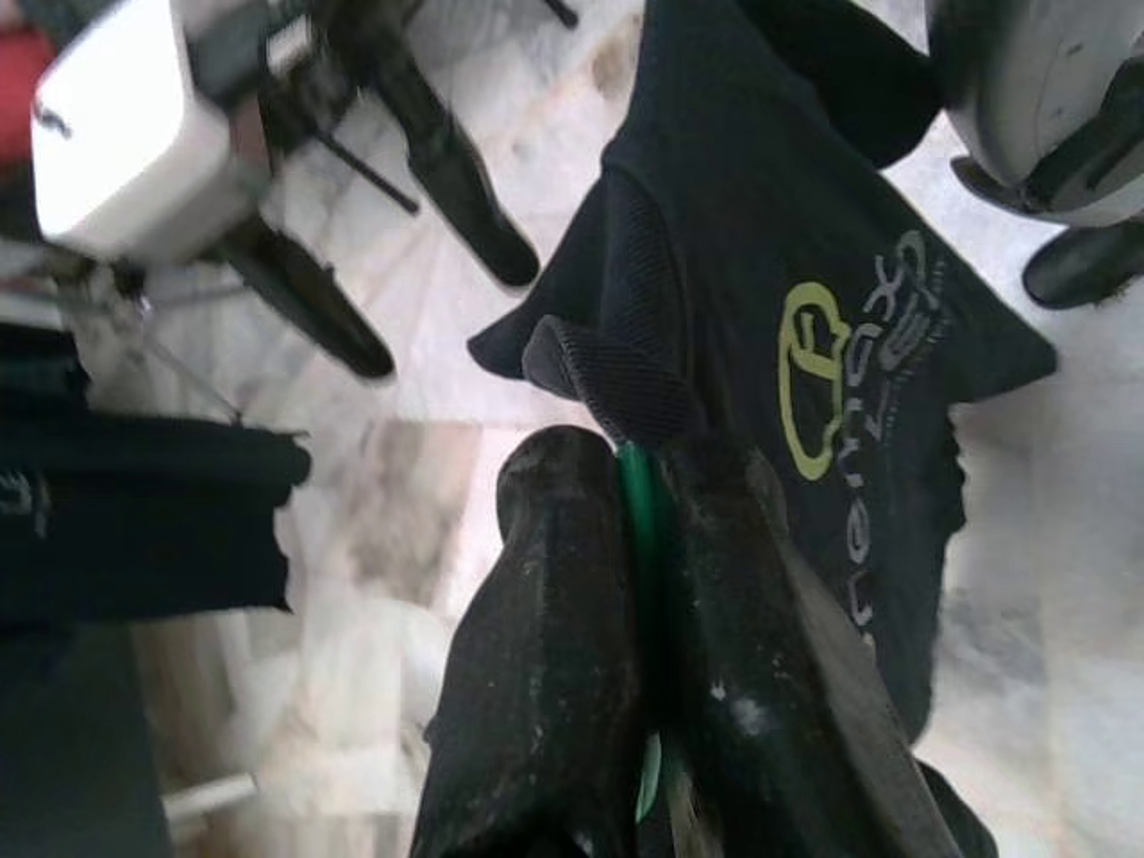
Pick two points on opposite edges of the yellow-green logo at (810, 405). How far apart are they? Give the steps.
Actual size ≈ 6.5 cm
Endpoints: (806, 477), (818, 283)
Size in the image = √((818 - 806)² + (477 - 283)²) = 194 px
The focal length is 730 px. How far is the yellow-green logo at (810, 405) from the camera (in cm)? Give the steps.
Depth = focal length × actual size / size in the image = 730 × 6.5 / 194 = 24.5 cm
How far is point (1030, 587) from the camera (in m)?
0.669
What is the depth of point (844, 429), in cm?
25.2
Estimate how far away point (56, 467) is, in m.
0.913
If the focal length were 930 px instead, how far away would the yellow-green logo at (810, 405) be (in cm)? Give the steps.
Depth = focal length × actual size / size in the image = 930 × 6.5 / 194 = 31.2 cm
